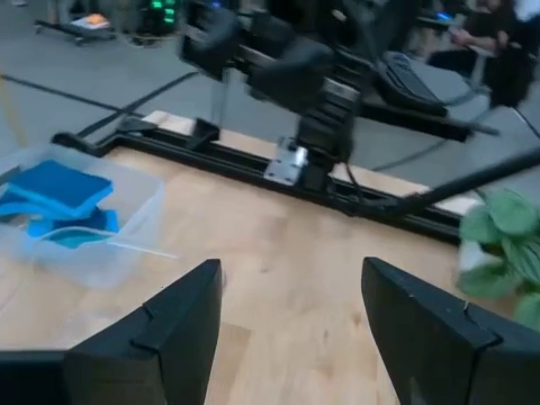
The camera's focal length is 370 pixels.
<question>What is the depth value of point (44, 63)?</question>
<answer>319.4 cm</answer>
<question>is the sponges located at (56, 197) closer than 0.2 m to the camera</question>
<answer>no</answer>
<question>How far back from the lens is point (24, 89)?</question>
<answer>273.8 cm</answer>
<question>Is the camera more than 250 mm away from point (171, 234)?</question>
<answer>yes</answer>
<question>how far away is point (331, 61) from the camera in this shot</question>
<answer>30.2 cm</answer>
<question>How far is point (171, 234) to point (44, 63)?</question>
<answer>354.2 cm</answer>
